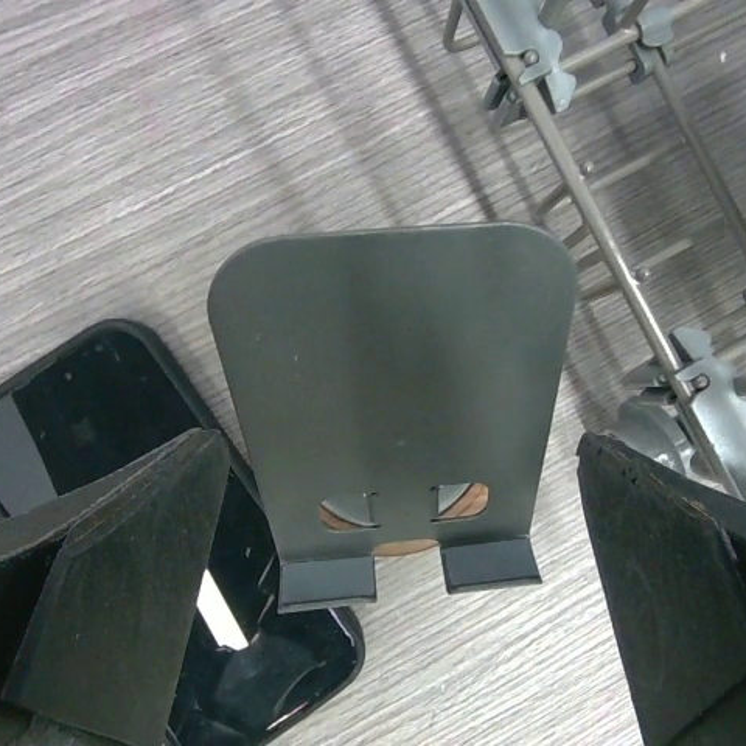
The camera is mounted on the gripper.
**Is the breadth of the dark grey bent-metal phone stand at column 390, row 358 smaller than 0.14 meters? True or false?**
true

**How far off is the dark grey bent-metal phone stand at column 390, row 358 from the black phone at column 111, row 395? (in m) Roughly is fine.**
0.13

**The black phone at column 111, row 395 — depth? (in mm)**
204

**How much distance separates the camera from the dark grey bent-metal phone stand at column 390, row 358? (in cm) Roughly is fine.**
12

